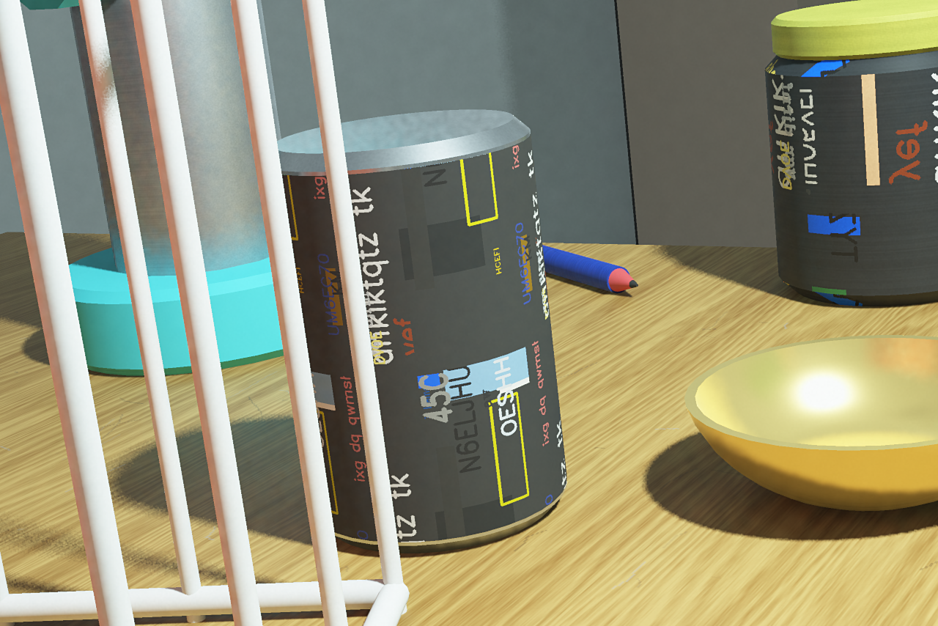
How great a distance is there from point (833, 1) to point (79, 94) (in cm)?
197.2

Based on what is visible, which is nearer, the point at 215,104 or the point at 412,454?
the point at 412,454

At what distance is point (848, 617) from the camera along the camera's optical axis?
0.36 metres

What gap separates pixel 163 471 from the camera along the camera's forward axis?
0.39 meters

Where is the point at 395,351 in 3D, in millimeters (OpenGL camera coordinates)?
(-19, -10, -404)

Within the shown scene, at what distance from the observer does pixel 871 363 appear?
471mm

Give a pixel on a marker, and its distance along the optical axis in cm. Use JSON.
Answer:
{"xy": [588, 270], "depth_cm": 67.7}

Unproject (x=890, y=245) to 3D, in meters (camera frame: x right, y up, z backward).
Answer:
(0.158, 0.025, -0.589)

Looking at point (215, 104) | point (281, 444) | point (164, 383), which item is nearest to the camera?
point (164, 383)

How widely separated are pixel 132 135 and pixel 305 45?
120.48 inches

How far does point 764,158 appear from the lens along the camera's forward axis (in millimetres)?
2024

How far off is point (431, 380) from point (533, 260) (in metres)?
0.04

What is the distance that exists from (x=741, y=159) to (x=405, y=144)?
1.69 m

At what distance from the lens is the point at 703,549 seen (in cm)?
40.4

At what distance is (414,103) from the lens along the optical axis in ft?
12.27

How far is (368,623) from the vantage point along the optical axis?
14.39 inches

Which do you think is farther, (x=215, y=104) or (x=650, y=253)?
(x=650, y=253)

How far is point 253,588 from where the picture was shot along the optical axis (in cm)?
27.7
